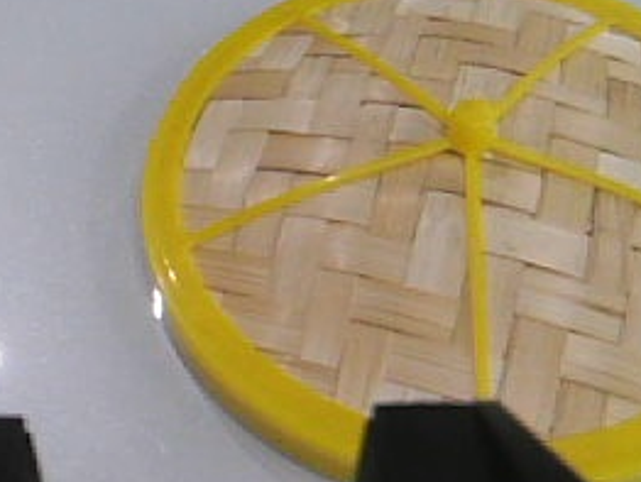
Q1. Report the depth value at the point at (45,285).
A1. ~16.1 inches

Q2. how far is it the point at (439,333) to the point at (605,145)
A2. ~3.5 inches

Q3. Would the point at (627,419) be more than 34 inches from the camera in this shot?
A3. no

Q4. Q: distance between the point at (45,285) and the point at (152,363)?
A4. ~2.0 inches

Q5. So how far away from us is the point at (439,333) in this picture?
A5. ~14.5 inches

Q6. Tell me how far into the scene the point at (152,363) sits, measured from the camera.
A6. ~15.4 inches

Q7. depth from camera for the point at (578,448)
A7. ~14.0 inches

Q8. Find the depth of the point at (507,307).
A8. ~14.6 inches

